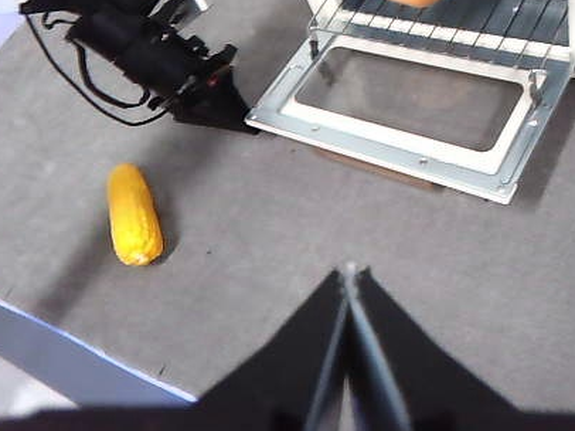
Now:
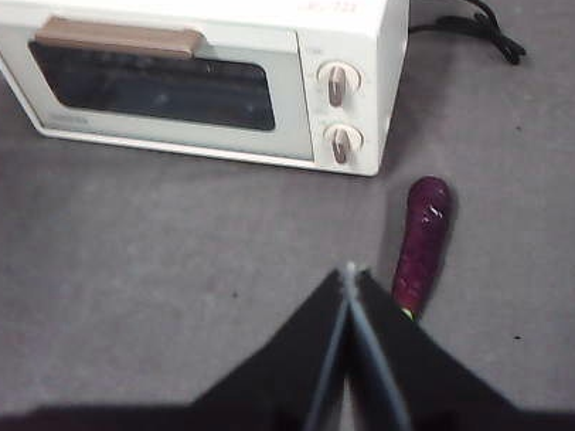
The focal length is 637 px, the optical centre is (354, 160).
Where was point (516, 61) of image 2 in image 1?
out of view
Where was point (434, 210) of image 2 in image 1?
out of view
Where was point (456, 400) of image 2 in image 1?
on the gripper
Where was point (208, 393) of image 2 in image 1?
on the gripper
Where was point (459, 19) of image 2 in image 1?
out of view
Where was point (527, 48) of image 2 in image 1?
out of view
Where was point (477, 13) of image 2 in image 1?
out of view
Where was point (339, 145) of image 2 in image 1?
out of view
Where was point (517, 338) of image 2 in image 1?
out of view
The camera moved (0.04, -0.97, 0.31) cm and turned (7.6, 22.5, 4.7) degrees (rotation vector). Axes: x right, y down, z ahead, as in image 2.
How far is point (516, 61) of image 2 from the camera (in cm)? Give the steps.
Match in image 1: out of view, so can't triangulate
Estimated depth: about 76.8 cm
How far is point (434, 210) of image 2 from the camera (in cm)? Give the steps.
Match in image 1: out of view, so can't triangulate
Estimated depth: about 58.1 cm
